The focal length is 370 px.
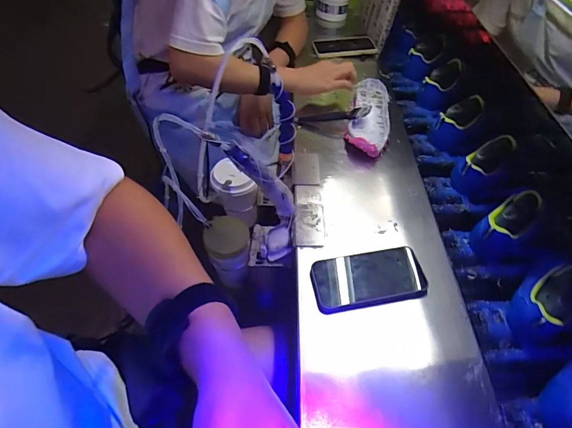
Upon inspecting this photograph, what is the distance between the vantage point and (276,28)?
977 mm

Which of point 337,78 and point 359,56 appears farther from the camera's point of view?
point 359,56

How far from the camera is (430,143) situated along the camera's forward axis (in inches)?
31.75

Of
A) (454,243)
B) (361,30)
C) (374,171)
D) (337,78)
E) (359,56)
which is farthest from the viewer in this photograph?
(361,30)

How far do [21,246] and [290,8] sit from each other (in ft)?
3.024

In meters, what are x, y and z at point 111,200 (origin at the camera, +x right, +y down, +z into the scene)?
(-0.159, -0.013, 0.363)

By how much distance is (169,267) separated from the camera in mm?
364

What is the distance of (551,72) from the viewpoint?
881 mm

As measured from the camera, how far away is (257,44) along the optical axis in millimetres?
555

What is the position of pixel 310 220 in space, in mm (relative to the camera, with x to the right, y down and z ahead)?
(43, 10, 616)

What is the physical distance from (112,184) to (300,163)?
0.410m

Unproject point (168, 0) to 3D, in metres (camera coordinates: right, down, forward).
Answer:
(-0.220, -0.409, 0.734)

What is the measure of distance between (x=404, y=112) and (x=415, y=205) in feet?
1.141

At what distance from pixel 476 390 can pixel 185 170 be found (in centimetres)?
73.7

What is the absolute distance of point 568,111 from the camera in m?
0.804

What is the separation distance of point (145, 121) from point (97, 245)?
65.6 cm

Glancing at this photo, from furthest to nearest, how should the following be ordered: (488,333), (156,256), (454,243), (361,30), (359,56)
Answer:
(361,30), (359,56), (454,243), (488,333), (156,256)

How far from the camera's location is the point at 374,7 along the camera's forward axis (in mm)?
1093

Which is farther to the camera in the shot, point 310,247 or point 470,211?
point 470,211

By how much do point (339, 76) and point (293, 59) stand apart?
0.226m

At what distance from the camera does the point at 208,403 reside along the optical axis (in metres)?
0.256

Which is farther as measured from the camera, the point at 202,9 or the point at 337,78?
the point at 337,78

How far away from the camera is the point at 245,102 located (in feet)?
3.009
